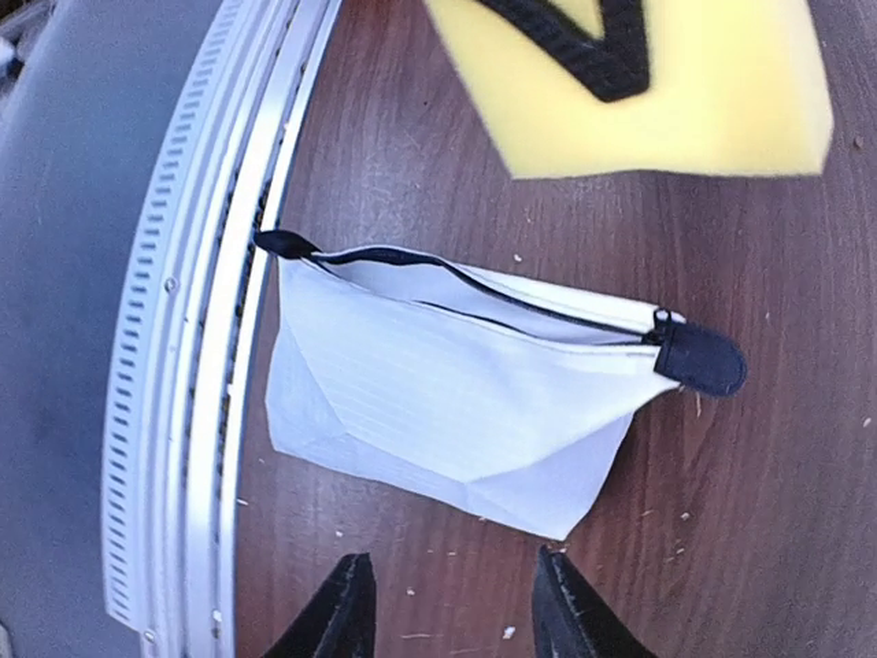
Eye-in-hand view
**Question:** If this picture were projected onto a translucent screen, which side would the yellow sponge block at 735,103 be on for someone watching from behind it: right or left?
**Answer:** left

**Question:** To push the white pouch at 483,391 toward the yellow sponge block at 735,103, should I put my hand on the left or right side of the white pouch at 483,391, as seen from the camera?
**Answer:** left

**Question:** If you crop this photo from the bottom edge upward, is the white pouch at 483,391 the last of the two to be cut away, compared with the yellow sponge block at 735,103?
**Answer:** no

